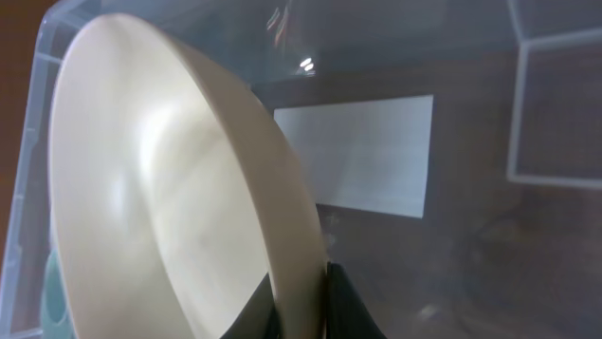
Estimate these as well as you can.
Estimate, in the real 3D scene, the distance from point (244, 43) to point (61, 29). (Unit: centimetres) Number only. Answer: 14.3
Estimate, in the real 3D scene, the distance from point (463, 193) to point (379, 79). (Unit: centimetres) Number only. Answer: 8.9
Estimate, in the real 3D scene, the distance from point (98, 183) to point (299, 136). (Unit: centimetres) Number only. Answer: 13.7
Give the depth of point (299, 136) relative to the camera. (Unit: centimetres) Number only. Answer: 24.0
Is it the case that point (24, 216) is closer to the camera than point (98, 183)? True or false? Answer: false
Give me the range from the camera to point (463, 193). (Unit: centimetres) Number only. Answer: 17.0
